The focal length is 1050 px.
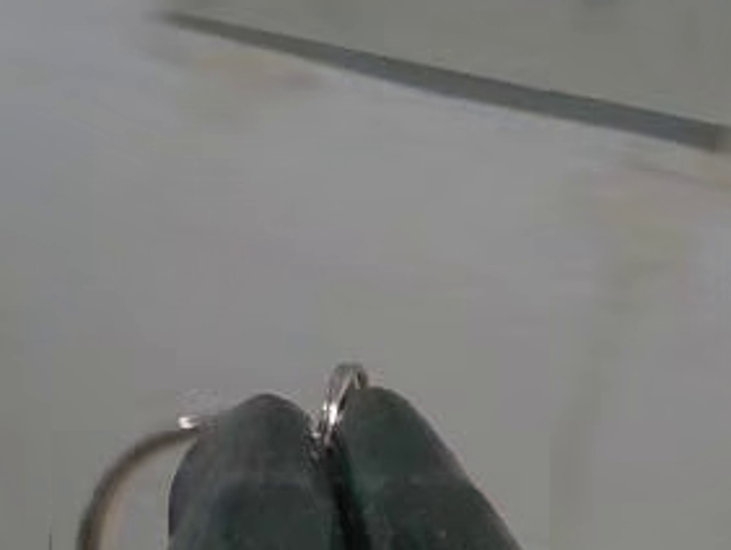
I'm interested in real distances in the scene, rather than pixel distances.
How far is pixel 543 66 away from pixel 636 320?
0.125 metres

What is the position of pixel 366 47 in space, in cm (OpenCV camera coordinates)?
(-0.1, -11.2, 54.2)

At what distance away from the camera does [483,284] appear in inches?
21.35

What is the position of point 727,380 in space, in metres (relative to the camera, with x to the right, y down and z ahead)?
(0.161, 0.049, 0.499)

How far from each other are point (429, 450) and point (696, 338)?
442 millimetres

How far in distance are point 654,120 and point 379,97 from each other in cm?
13.4

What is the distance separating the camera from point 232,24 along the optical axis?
0.576 m

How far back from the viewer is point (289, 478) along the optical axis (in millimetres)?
77

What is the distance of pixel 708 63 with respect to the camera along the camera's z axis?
1.551ft

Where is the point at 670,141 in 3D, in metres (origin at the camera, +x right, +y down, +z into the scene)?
(0.130, -0.057, 0.487)

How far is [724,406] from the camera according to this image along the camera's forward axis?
50.2 centimetres

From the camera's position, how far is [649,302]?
507 millimetres

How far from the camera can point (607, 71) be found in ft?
1.609

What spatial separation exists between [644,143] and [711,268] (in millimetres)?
63

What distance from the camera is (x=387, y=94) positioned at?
54.4cm

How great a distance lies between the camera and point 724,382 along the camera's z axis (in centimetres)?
50.0

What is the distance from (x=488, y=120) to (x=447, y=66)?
0.108 feet
